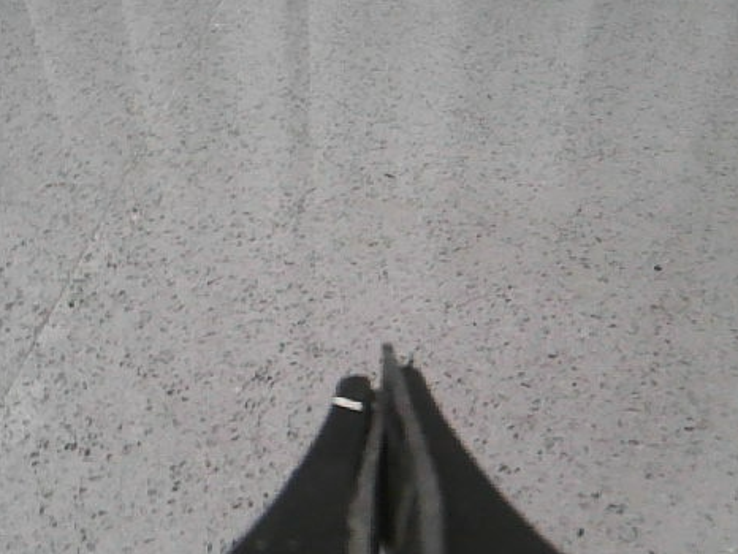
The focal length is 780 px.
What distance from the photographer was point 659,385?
0.279 metres

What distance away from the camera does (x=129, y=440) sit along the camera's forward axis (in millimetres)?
255

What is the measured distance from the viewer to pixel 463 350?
0.288 meters

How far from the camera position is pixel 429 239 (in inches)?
13.18

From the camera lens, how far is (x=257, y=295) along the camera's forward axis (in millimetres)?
306

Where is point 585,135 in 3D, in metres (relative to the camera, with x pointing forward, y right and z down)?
(0.403, 0.113, -0.074)

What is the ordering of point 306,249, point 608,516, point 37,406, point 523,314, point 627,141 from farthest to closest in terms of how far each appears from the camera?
1. point 627,141
2. point 306,249
3. point 523,314
4. point 37,406
5. point 608,516

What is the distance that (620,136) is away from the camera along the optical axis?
40.2 cm

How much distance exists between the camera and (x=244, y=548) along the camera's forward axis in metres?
0.074

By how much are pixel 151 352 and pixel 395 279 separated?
98 millimetres

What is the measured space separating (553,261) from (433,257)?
5.0cm

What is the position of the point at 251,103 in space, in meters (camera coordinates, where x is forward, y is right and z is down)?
(0.417, -0.064, -0.094)

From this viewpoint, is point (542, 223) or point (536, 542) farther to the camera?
point (542, 223)

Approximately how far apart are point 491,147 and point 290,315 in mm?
153

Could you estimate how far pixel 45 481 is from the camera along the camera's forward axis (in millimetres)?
243

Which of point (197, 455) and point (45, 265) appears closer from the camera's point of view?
point (197, 455)

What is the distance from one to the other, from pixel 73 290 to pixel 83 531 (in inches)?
4.12

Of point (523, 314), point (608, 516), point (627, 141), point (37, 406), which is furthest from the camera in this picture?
point (627, 141)

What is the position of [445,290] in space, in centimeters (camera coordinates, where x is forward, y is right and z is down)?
(31.1, 3.1, 0.5)

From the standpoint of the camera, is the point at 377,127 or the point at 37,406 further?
the point at 377,127

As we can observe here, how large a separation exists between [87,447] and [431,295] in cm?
13.5

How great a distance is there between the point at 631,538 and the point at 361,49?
0.329 meters

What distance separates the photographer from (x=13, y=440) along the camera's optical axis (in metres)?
0.254
